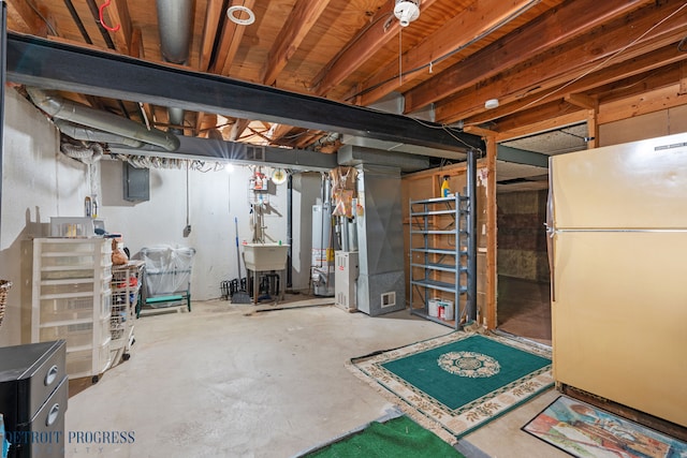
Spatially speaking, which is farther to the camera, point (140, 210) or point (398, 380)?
point (140, 210)

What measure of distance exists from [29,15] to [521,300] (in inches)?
270

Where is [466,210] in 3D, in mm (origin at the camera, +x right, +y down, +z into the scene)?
(1648, -245, 4105)

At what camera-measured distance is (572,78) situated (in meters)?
2.56

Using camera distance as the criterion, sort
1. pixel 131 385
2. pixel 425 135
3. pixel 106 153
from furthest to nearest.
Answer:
1. pixel 106 153
2. pixel 425 135
3. pixel 131 385

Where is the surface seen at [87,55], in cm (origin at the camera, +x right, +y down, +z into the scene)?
(-167, -113, 199)

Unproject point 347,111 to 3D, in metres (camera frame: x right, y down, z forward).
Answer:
(0.04, -1.11, 2.88)

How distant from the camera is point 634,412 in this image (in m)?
2.20

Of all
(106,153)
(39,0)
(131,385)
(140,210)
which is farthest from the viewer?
(140,210)

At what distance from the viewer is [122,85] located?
6.83 feet

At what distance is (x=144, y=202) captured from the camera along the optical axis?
17.2 feet

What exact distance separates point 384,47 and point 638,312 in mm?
2676

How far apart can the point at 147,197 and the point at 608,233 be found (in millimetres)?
6080

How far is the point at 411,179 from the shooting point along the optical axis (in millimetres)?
5488

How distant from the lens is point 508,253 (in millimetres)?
8047

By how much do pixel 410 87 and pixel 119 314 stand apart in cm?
378

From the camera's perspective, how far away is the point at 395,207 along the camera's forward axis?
199 inches

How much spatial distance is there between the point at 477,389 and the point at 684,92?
2932 millimetres

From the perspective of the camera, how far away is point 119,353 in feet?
10.1

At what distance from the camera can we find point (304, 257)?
255 inches

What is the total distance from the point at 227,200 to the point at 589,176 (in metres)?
5.45

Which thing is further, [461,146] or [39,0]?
[461,146]

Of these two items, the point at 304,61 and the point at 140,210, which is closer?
the point at 304,61
